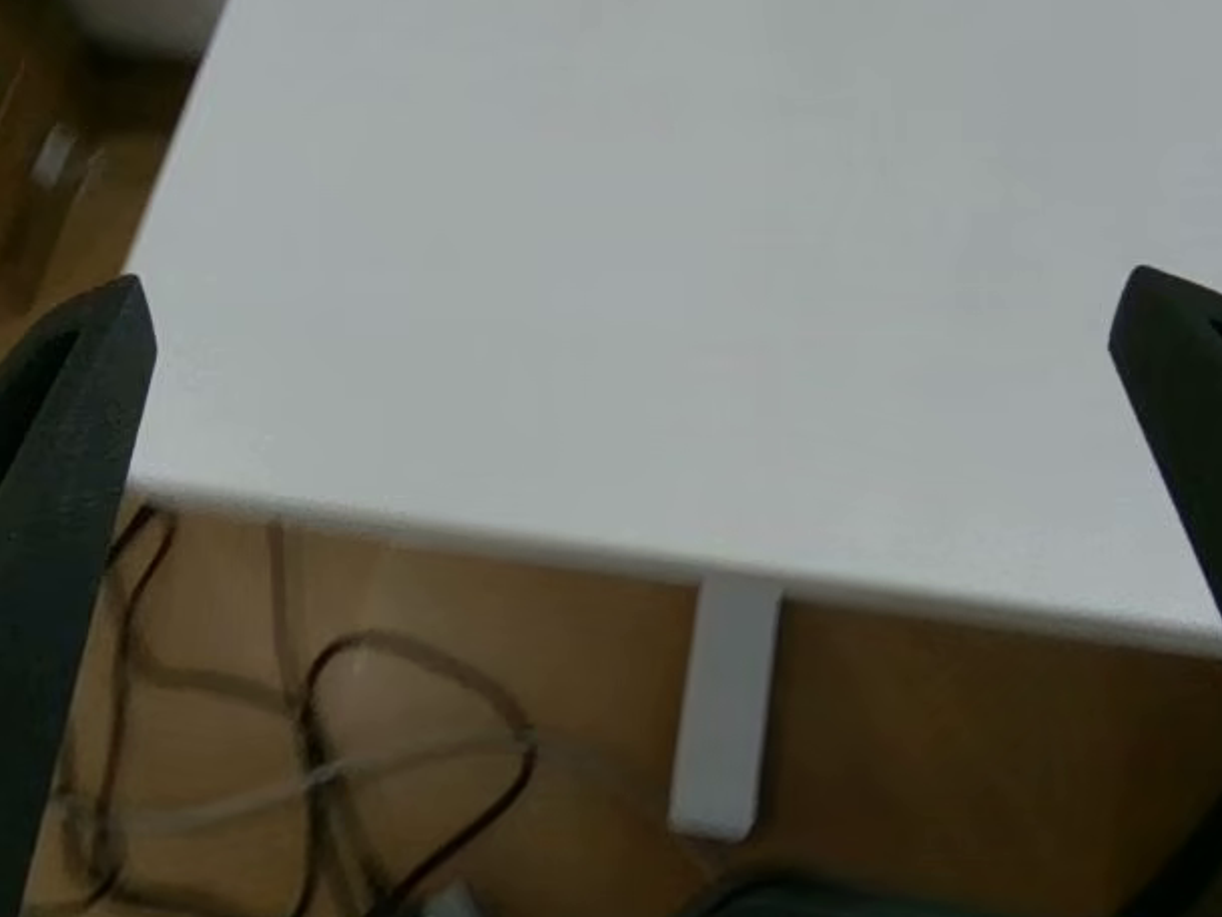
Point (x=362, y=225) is 0.0 cm above the table.
